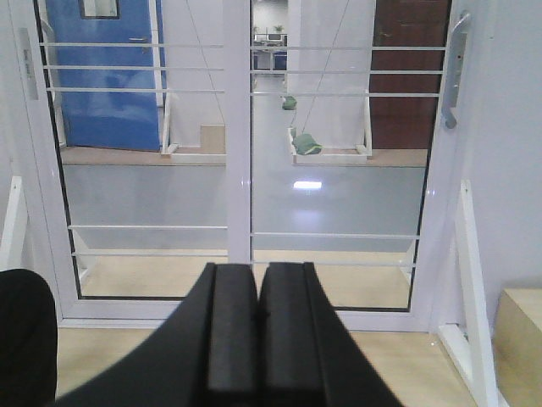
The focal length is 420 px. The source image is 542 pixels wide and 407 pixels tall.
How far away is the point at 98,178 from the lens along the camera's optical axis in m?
1.394

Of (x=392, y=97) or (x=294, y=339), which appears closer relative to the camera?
(x=294, y=339)

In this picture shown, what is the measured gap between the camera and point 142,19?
120.9cm

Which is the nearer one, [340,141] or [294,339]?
[294,339]

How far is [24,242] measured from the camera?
1.395m

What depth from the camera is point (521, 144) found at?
1.296m

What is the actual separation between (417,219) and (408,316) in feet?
1.201

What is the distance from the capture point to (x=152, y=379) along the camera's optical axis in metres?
0.067

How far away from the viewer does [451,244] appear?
139.5 centimetres

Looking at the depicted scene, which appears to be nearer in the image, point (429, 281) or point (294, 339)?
point (294, 339)

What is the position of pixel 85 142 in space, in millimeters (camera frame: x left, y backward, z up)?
(563, -1352, 143)

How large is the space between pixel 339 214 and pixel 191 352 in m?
1.345

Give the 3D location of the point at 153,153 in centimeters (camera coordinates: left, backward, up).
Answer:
(34.8, -135.9, 10.6)

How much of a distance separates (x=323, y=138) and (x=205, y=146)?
1.236 feet

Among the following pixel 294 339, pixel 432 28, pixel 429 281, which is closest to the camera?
pixel 294 339

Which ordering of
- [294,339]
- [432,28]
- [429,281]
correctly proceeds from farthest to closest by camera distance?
[429,281] → [432,28] → [294,339]

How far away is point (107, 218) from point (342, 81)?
0.903 metres

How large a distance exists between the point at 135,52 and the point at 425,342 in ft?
4.404

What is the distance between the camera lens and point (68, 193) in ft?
4.629

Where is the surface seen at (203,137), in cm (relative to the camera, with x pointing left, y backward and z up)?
(18.2, -133.3, 15.5)

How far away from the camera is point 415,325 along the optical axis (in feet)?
4.908

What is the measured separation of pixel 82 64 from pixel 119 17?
0.185m

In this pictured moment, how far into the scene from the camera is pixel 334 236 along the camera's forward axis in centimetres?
141.3
